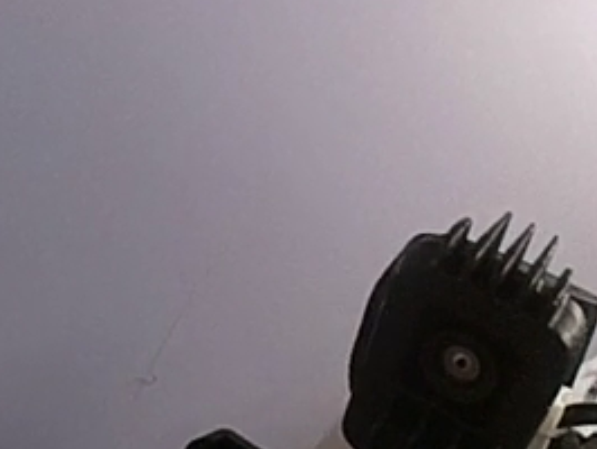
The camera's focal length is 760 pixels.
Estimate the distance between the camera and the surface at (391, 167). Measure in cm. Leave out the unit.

64.2

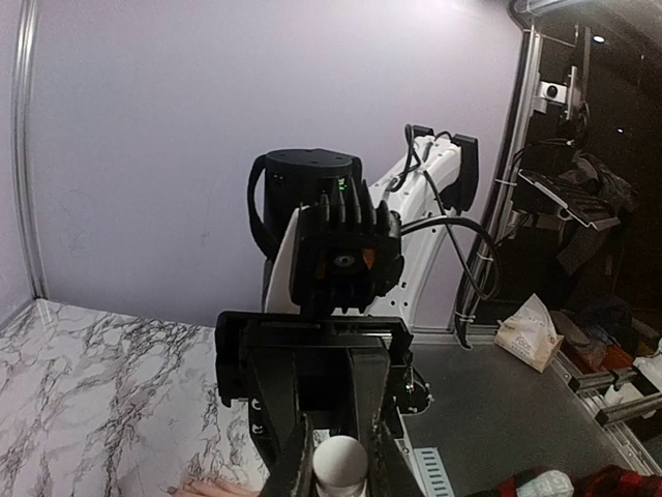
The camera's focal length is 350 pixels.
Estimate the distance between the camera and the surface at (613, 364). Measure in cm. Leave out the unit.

105.3

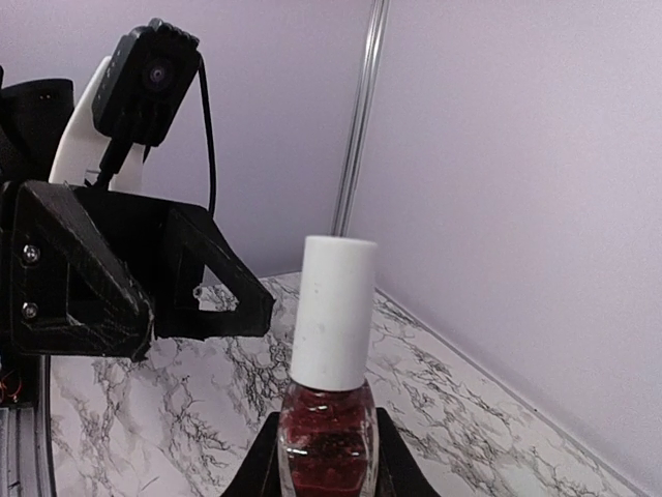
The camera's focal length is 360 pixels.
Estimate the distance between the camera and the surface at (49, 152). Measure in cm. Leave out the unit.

15.9

